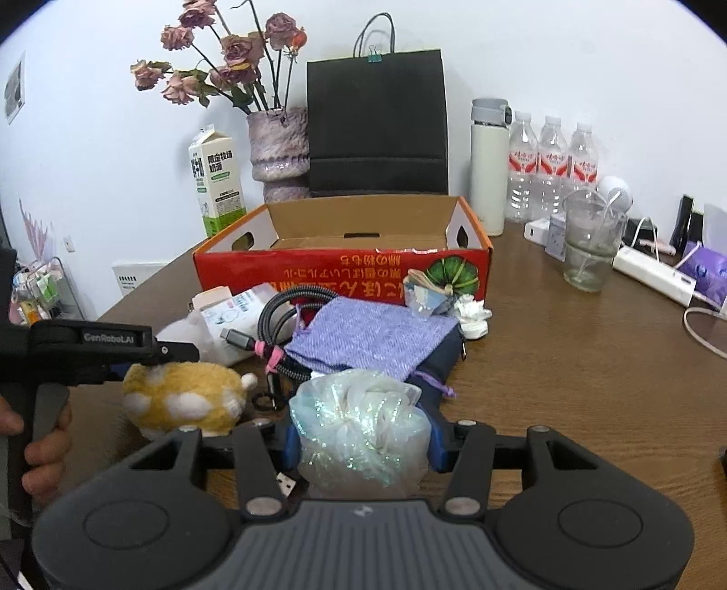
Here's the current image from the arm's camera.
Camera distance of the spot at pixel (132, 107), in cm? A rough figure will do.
66 centimetres

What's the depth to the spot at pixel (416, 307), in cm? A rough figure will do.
27 centimetres

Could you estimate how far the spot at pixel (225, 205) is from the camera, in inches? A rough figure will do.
23 inches

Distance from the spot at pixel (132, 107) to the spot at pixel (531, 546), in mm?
1173 millimetres

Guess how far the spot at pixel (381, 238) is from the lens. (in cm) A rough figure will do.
50 centimetres

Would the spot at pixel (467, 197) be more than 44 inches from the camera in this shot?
no

